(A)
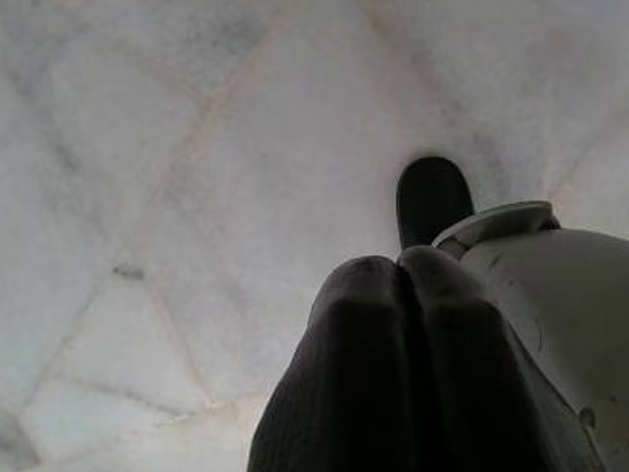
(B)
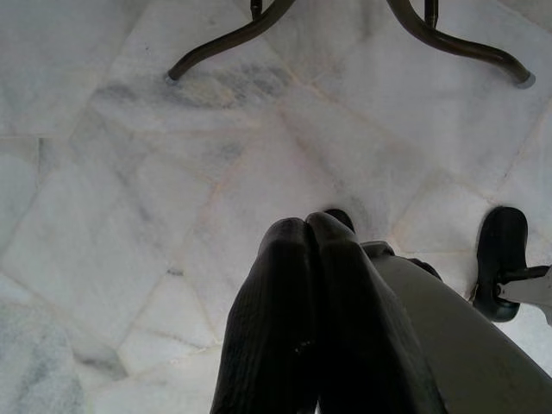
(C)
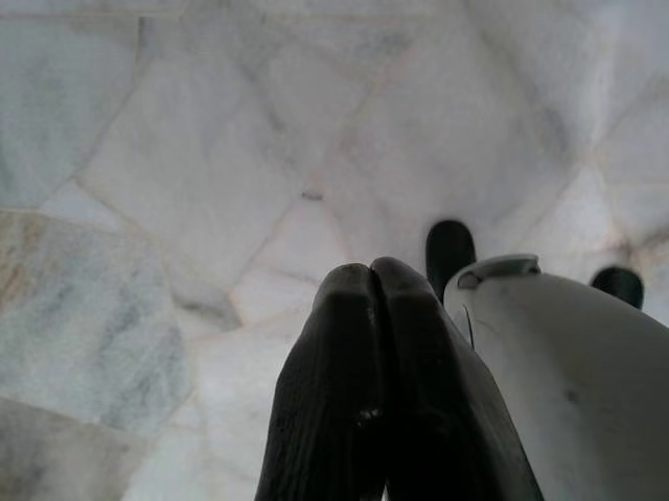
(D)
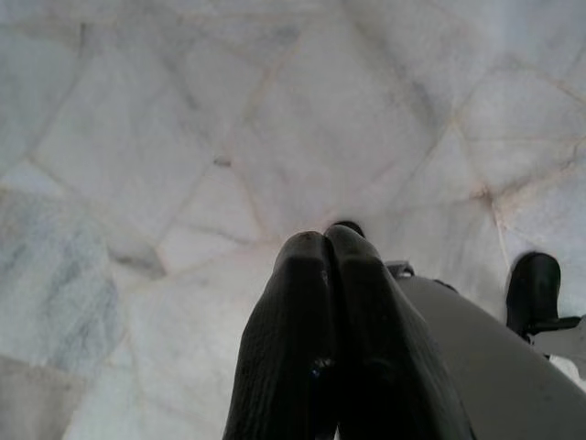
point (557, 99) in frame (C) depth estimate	62 centimeters
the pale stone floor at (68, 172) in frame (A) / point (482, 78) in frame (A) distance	42 centimeters
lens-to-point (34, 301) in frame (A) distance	70 centimeters
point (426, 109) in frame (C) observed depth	64 centimeters
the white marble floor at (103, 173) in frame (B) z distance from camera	71 centimeters
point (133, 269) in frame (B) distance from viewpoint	70 centimeters
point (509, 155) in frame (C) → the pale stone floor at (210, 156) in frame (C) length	46 centimeters
